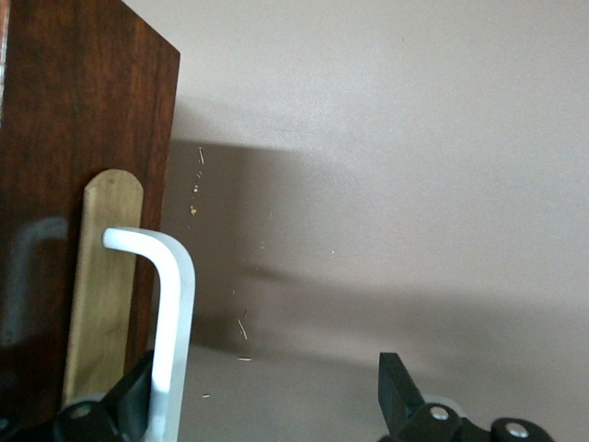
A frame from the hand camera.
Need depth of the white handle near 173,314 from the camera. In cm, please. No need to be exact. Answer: The white handle near 173,314 sits about 13 cm away.
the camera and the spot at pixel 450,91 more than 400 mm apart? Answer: Nope.
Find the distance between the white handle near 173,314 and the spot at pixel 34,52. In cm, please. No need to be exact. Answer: approx 10 cm
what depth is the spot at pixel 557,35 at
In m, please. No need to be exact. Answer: It's about 0.24 m away.
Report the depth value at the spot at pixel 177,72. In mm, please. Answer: 180 mm from the camera.
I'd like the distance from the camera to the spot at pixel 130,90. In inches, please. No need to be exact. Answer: About 6 in.
